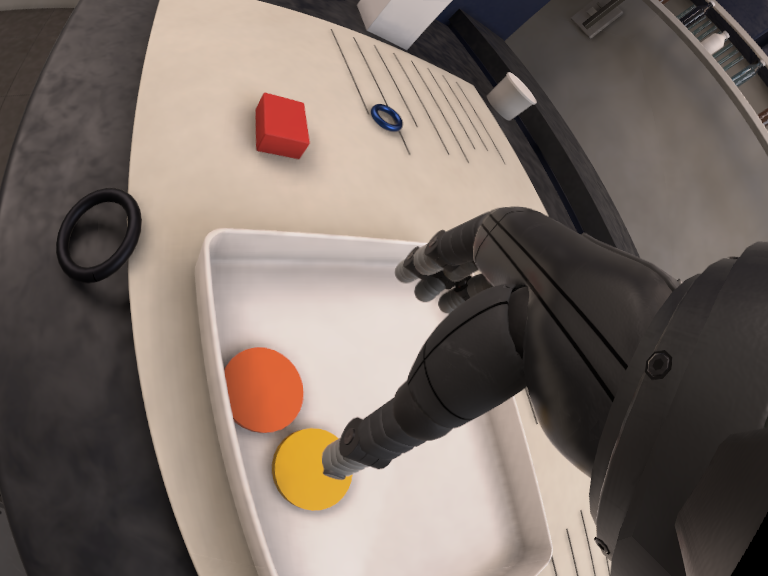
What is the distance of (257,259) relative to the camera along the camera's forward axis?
0.314 meters

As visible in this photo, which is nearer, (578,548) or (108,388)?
(108,388)

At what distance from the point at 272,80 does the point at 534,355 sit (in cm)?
51.3

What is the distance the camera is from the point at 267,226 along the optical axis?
0.344m

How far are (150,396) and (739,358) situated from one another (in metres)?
0.296

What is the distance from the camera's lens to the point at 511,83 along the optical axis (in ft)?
3.089

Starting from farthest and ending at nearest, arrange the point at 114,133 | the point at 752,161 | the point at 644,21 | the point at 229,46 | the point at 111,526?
1. the point at 644,21
2. the point at 752,161
3. the point at 229,46
4. the point at 114,133
5. the point at 111,526

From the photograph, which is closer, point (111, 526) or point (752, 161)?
point (111, 526)

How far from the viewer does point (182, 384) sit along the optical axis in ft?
0.792

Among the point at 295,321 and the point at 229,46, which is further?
the point at 229,46

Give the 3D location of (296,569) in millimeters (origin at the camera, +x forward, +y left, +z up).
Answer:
(221, 68, -218)

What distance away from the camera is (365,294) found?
14.79 inches

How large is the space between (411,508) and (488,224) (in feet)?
0.976

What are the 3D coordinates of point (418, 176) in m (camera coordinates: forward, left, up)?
(0.535, -0.052, 0.168)

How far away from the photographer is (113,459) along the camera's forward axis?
204 mm

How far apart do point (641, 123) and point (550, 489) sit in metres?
2.156

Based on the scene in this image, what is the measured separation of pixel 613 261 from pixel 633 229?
7.357 feet

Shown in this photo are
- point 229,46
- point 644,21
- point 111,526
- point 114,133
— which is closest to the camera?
point 111,526

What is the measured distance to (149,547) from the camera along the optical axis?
7.45 inches

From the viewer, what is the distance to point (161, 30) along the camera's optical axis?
0.354m

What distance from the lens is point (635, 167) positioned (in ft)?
5.629

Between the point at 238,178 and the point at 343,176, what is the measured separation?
0.452ft

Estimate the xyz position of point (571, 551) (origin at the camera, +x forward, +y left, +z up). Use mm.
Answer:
(404, -283, -398)
